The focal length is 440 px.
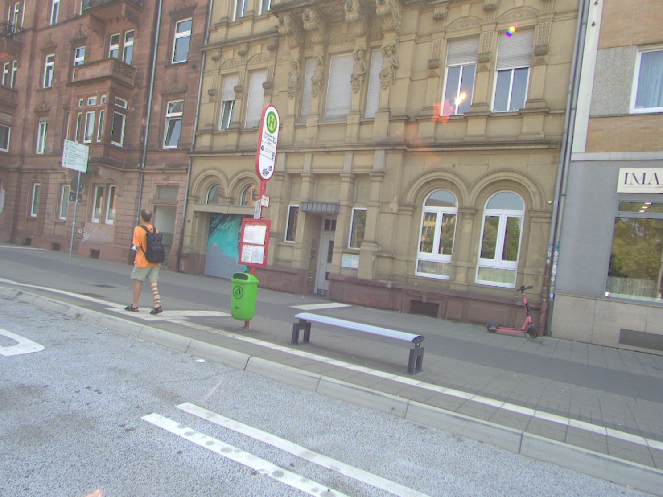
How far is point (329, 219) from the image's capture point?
51.3 ft

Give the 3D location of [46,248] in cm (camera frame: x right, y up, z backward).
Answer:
(-1542, 3, -2316)

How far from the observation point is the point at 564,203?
451 inches

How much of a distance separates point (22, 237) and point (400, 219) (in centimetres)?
2266

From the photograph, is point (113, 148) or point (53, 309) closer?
point (53, 309)

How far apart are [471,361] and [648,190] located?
22.7 feet

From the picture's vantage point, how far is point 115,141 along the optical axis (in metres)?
23.1

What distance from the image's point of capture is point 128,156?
19.9 m

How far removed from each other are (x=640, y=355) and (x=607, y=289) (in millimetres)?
1585

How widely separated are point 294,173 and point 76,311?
9.46m

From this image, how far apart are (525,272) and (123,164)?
1715cm

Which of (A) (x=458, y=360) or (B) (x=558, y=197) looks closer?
(A) (x=458, y=360)

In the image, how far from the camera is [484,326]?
39.6 feet

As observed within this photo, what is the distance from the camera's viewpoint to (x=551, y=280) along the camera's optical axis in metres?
11.5

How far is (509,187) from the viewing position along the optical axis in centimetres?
1247

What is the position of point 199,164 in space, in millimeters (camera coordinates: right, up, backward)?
(-5400, 3293, -17933)

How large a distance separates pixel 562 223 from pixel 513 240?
841 cm

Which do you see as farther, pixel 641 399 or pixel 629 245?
pixel 629 245

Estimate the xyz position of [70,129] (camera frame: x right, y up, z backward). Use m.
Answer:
(-12.27, 5.39, -20.41)

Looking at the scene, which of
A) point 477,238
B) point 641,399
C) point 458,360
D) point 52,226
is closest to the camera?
point 641,399

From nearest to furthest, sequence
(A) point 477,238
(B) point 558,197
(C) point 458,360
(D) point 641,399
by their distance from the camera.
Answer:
(D) point 641,399 < (C) point 458,360 < (B) point 558,197 < (A) point 477,238

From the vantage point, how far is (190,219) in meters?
18.1

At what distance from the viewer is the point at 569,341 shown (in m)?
10.8
